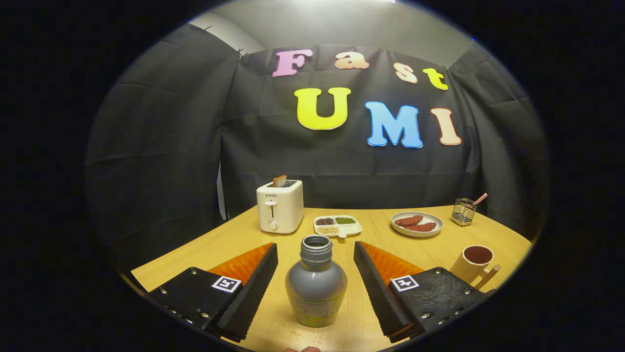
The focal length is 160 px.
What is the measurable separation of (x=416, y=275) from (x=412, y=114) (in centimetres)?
94.7

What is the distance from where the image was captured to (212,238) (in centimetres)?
39.6

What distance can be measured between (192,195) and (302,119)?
2.386ft

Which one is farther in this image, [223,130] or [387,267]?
[223,130]

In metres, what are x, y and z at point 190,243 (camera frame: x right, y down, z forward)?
(-0.385, 0.212, 0.336)

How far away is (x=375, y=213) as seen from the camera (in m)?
0.623

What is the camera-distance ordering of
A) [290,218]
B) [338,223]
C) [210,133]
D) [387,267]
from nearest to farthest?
1. [387,267]
2. [290,218]
3. [338,223]
4. [210,133]

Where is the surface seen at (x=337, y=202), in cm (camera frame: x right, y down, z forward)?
(9.8, 11.2, 78.2)

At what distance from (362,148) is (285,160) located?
388mm

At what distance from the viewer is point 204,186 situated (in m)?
0.694

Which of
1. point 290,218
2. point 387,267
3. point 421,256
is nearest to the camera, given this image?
point 387,267

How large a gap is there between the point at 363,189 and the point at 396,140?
0.352 meters

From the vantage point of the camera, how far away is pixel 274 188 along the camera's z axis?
0.448 metres

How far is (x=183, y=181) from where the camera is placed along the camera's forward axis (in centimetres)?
57.4

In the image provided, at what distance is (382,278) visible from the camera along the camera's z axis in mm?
81

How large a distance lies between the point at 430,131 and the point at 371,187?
0.527 m

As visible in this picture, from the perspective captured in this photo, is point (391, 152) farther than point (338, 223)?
Yes

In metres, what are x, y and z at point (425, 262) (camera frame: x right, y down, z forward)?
(0.259, 0.219, 0.270)

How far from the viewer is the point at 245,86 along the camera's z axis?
751mm

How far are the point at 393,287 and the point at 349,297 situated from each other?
22.1 centimetres

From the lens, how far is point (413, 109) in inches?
27.85

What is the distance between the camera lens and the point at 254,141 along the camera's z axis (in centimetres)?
78.5

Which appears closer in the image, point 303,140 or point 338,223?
point 338,223
